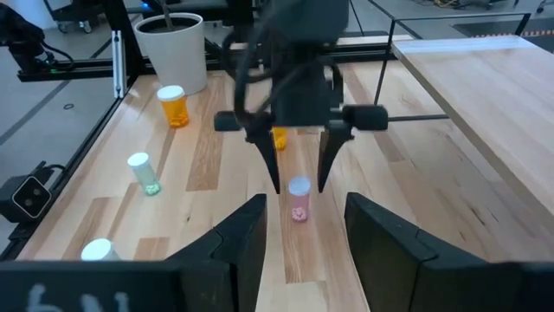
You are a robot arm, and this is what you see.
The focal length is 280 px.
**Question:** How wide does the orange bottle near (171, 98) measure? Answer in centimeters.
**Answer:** About 4.1 centimeters

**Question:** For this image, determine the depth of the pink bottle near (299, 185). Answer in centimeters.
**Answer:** About 32.8 centimeters

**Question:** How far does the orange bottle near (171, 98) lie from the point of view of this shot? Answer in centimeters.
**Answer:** About 48.5 centimeters

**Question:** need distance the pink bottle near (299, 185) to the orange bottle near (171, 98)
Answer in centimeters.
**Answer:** About 29.4 centimeters

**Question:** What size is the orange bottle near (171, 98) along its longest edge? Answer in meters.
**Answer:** About 0.074 meters

